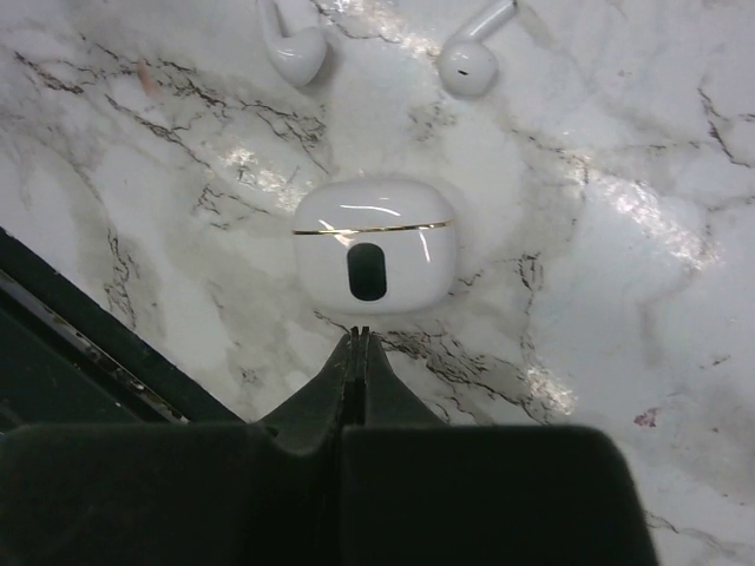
Query: Can you estimate how wide the white charging case seen at (x=373, y=238) actually is? (in centimetres) Just the number.
Result: 5.2
Query: how far away is the small white earbud seen at (x=467, y=65) from the camera in this shot
(in centimetres) Just the number.
Result: 13.8
Query: Tell me the distance between the camera and the white charging case seen at (x=373, y=238). (in centimetres) Just the number.
Result: 14.3
